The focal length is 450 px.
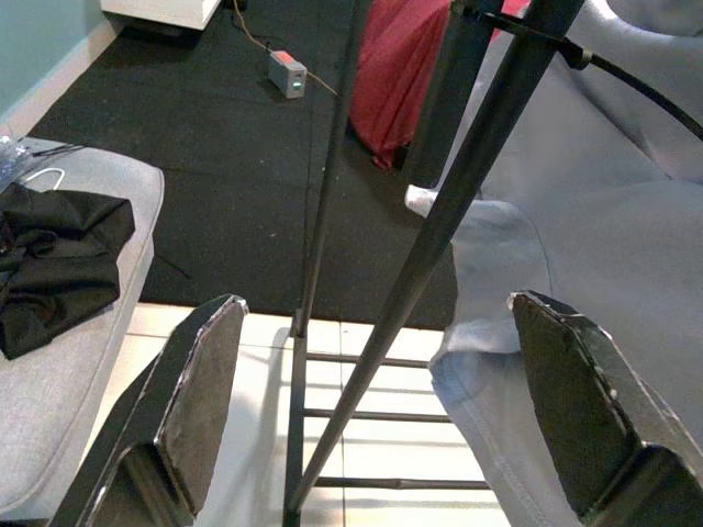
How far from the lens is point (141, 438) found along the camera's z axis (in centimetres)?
6.6

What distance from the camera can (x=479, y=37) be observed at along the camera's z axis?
0.18 m

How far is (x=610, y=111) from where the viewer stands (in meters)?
0.24

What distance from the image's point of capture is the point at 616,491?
0.07 meters

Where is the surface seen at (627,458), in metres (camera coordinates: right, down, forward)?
(0.041, 0.030, 0.067)

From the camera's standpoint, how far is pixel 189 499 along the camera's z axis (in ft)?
0.25

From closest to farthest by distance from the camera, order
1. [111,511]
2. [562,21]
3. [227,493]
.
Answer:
[111,511] < [562,21] < [227,493]

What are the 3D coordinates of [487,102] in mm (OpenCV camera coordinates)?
(59, -71, 199)

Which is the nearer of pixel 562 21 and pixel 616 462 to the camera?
pixel 616 462

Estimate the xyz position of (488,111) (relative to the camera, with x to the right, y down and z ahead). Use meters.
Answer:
(0.060, -0.067, 0.199)

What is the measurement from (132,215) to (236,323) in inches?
26.40

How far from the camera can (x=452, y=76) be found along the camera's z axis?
0.614 feet

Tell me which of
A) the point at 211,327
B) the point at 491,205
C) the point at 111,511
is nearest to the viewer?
the point at 111,511

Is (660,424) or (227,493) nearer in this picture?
(660,424)

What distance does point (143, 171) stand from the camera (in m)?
0.82

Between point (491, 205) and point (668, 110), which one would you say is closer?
point (668, 110)

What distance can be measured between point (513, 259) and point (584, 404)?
8.78 inches

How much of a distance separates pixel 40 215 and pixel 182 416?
0.63 meters

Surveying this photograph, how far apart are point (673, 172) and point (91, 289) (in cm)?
62.2

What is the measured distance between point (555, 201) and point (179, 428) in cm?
26.0

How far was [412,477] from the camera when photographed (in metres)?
0.89

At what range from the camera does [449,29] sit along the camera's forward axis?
0.600ft

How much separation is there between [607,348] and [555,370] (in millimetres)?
12
